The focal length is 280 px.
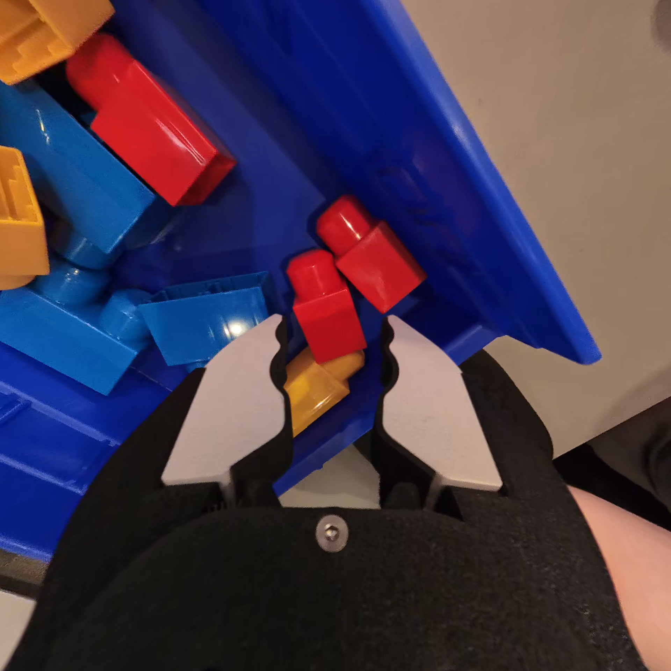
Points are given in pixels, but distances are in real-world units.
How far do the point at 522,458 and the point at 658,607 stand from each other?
236 mm

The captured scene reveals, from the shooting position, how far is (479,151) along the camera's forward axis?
0.063 metres

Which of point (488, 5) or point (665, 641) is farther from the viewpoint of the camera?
point (665, 641)

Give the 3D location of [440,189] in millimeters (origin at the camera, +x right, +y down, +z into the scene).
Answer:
(30, -42, 81)

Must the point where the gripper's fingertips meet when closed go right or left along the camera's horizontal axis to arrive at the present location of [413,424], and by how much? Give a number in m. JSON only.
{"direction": "right", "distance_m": 0.022}

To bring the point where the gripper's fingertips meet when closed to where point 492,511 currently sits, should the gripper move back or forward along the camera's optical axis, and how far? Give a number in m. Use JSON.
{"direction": "back", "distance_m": 0.087}

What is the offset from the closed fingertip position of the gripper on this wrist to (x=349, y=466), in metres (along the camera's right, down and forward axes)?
(0.013, 0.124, 0.107)

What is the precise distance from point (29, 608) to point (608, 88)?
2.785 meters

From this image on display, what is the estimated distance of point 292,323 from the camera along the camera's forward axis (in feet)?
0.610

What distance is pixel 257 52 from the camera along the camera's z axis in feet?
0.354

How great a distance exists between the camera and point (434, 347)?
0.105 metres

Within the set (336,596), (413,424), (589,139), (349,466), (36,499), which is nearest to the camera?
(336,596)

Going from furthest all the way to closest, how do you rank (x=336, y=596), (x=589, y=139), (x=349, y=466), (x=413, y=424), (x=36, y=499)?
(x=349, y=466) → (x=589, y=139) → (x=36, y=499) → (x=413, y=424) → (x=336, y=596)

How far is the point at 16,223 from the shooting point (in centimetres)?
9.6

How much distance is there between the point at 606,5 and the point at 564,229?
97 millimetres

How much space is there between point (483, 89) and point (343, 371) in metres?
0.163

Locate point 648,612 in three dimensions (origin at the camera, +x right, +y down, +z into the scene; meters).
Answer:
(0.195, 0.172, 0.175)

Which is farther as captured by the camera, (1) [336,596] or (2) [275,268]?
(2) [275,268]

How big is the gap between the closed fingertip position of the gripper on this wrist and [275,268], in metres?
0.054

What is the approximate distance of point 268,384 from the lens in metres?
0.087

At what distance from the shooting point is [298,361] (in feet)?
0.599

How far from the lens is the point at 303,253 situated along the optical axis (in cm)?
15.4

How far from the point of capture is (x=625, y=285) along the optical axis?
192 millimetres

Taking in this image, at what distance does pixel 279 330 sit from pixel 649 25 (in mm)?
224

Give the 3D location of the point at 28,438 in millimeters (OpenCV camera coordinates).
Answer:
(-147, 49, 134)

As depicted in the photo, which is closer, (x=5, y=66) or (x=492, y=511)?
(x=492, y=511)

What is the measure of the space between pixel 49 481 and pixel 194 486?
131 mm
